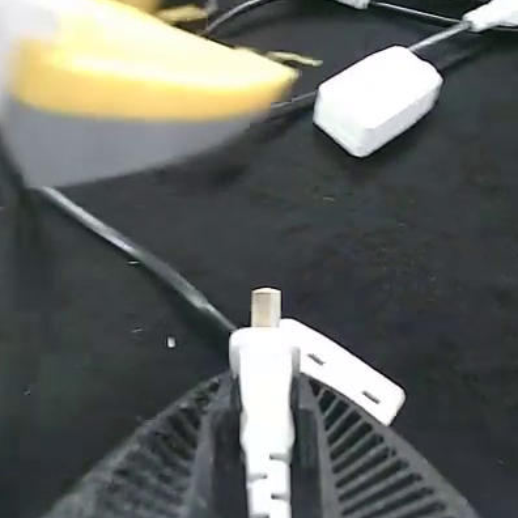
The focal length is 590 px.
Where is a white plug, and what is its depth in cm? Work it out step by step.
Position in the image: (378, 98)
Opposite edges: (326, 132), (429, 63)
Size in the image = sqrt((429 - 326)^2 + (132 - 63)^2) = 124 px
Real size: about 5.2 cm
Distance = focal length * real size / size in the image = 590 * 5.2 / 124 = 24.7 cm
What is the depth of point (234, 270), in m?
0.215
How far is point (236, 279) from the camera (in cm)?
21.4
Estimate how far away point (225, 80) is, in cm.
9.5
